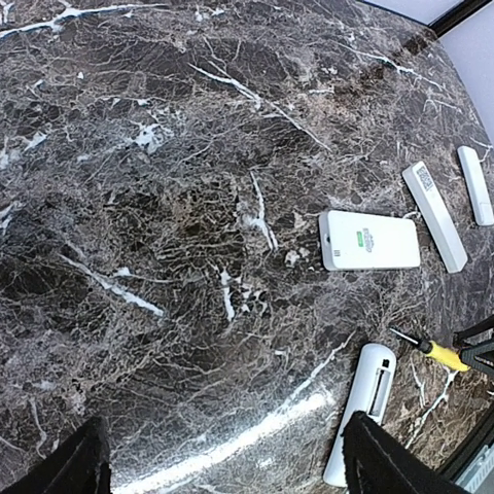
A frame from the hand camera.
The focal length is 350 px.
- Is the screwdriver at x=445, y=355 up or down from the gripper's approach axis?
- Down
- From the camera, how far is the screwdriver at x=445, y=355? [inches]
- 13.0 in
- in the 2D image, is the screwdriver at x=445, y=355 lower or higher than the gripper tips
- Higher
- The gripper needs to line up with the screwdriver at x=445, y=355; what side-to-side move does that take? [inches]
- Right: 9.9 in
